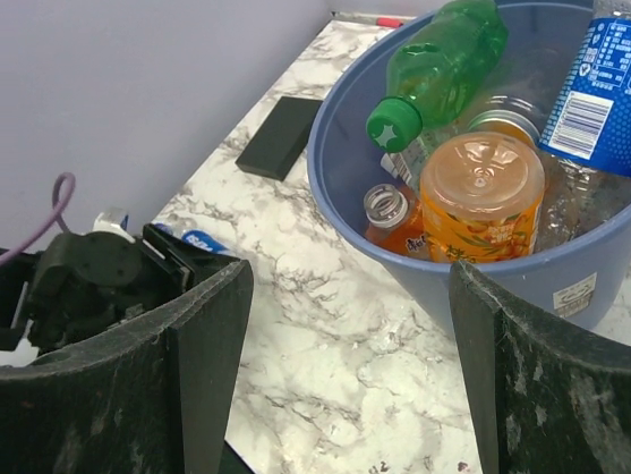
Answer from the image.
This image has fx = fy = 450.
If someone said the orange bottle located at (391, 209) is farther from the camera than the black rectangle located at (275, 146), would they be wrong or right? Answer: wrong
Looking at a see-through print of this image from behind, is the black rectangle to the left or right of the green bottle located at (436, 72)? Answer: right
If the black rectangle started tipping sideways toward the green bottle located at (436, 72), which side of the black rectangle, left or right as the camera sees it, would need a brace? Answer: right
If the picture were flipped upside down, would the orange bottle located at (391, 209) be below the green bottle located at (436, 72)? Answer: no
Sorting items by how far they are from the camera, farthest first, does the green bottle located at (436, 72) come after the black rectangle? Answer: yes
